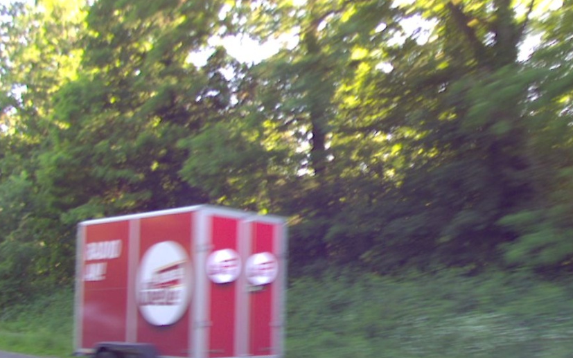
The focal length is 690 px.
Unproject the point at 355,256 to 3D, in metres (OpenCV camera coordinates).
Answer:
(2.30, 2.54, 22.95)

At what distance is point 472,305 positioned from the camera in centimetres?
1463

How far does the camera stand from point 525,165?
1942cm

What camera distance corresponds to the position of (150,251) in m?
10.0

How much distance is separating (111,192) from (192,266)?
66.1 ft

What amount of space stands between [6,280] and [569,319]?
22950 mm

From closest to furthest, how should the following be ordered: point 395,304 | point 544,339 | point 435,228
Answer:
point 544,339 < point 395,304 < point 435,228

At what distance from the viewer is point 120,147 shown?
1022 inches

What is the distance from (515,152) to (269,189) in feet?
27.1

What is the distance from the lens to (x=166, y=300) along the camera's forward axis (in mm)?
9568

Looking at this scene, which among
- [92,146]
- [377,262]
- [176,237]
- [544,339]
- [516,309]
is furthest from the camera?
[92,146]

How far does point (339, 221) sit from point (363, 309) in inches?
222

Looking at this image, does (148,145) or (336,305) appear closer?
(336,305)

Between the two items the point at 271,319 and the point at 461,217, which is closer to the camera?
the point at 271,319

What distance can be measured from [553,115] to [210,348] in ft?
29.6

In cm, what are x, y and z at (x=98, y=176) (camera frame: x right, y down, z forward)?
(-688, -3, 2611)

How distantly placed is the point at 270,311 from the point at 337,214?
1503 cm

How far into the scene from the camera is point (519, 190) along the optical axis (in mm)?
19064

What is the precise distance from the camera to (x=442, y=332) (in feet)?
44.4

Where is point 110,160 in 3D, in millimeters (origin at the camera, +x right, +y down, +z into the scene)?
(-6285, -601, 25538)

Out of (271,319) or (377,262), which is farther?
(377,262)

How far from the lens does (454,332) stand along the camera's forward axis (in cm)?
1296

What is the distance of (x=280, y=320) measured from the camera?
10.1 meters
